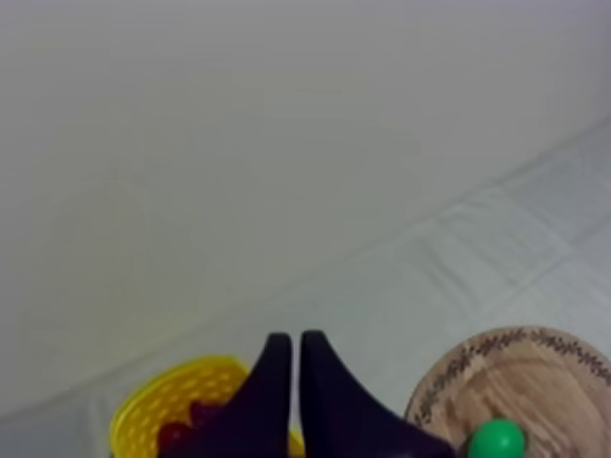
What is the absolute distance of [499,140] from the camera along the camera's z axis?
77.3 centimetres

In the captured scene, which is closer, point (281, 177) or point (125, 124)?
point (125, 124)

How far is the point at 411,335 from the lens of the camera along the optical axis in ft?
2.195

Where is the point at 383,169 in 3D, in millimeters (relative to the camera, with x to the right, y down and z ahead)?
(116, -88, 695)

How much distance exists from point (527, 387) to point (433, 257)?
0.275m

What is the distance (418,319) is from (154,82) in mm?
495

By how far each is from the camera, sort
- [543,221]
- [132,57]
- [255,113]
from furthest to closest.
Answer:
[543,221] → [255,113] → [132,57]

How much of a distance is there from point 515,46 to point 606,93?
0.364 meters

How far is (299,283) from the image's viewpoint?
2.415ft

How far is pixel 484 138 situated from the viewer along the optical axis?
0.754 meters

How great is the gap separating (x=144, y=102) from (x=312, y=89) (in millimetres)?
210

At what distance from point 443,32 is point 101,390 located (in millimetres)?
752

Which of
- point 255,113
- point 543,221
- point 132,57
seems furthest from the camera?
point 543,221

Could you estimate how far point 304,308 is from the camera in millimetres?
738

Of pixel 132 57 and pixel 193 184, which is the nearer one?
pixel 132 57

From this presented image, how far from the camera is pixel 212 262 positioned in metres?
0.649

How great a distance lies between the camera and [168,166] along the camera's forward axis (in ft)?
1.786

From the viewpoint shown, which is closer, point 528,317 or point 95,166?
point 95,166

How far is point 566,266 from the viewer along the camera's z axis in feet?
2.159

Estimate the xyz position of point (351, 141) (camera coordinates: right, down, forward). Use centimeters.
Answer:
(6.5, -12.1, 64.7)

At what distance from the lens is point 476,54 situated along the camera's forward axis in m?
0.657

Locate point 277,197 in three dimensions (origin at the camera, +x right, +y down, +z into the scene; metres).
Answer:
(-0.038, -0.042, 0.641)

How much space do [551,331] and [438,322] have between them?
17.4cm
